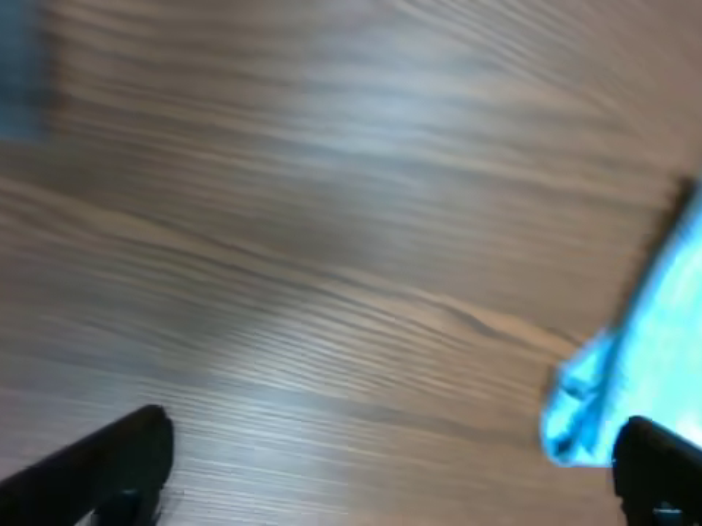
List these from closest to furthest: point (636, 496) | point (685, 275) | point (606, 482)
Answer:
1. point (636, 496)
2. point (685, 275)
3. point (606, 482)

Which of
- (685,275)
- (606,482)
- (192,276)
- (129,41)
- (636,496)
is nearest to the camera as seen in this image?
(636,496)

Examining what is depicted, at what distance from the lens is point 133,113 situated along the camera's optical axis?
0.681ft

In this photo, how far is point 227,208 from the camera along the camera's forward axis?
0.224m

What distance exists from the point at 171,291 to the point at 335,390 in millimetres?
98

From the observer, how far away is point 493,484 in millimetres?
298

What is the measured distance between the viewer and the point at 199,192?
0.221 metres

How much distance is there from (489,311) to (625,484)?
0.582 feet

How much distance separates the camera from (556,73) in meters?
0.227

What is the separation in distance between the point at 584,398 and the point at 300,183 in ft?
0.701

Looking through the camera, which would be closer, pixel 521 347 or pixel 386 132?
pixel 386 132

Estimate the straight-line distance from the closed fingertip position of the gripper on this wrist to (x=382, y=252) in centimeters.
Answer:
15.2

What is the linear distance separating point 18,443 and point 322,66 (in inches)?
9.05

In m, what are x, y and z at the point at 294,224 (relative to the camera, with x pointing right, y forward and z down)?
(-0.026, 0.231, -0.018)

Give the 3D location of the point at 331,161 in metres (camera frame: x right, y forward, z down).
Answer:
(-0.009, 0.225, -0.048)

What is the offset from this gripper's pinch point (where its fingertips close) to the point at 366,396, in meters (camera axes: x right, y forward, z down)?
(0.001, 0.170, 0.040)

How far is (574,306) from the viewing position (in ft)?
0.878

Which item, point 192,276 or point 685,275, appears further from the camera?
point 685,275

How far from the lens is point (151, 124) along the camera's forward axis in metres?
0.210

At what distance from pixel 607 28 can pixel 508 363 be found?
18.6cm

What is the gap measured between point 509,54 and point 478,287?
11.9 centimetres

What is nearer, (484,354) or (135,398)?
(135,398)

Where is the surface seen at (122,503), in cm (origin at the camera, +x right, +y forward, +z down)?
(-3.9, 8.5, 4.2)

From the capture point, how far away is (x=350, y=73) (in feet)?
0.704

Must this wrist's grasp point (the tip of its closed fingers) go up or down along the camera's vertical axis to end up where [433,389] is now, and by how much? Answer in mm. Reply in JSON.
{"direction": "down", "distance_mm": 39}

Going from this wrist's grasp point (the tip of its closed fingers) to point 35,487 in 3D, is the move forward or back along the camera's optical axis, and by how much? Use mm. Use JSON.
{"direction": "back", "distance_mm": 30}

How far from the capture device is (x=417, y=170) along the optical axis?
0.232m
